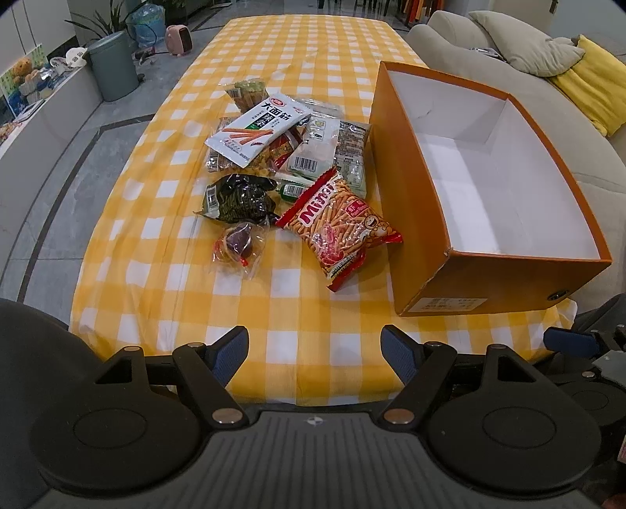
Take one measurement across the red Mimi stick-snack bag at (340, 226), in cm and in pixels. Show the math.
True size ~ 6.4 cm
Endpoints: (312, 250), (367, 204)
Size in pixels = sqrt((367 - 312)**2 + (250 - 204)**2) = 72 px
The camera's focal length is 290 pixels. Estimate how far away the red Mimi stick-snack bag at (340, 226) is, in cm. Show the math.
Distance = focal length * true size / size in pixels = 290 * 6.4 / 72 = 25.8 cm
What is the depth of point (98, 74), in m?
1.05
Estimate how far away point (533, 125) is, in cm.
26.9
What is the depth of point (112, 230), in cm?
29.1
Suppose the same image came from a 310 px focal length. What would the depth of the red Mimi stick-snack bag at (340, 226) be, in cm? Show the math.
Distance = focal length * true size / size in pixels = 310 * 6.4 / 72 = 27.6 cm
